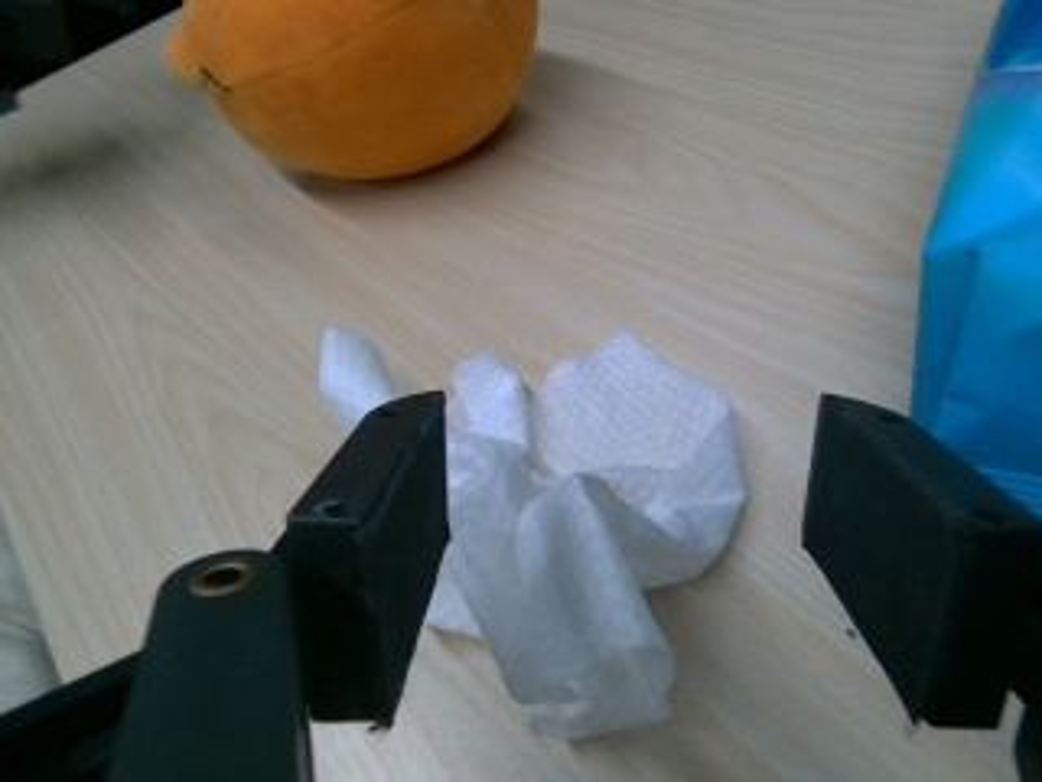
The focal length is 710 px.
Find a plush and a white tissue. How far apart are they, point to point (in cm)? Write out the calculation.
Plush: pixel (366, 89), depth ≈ 24.4 cm
White tissue: pixel (652, 509), depth ≈ 16.4 cm
Offset across the image ≈ 15.9 cm
Depth offset = 24.4 − 16.4 = 8.0 cm
Total distance = √(offset across the image² + depth offset²) = √(15.9² + 8.0²) = 17.8 cm
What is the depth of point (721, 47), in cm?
31.0
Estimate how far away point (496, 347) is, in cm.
22.1
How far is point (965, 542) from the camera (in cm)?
6.5
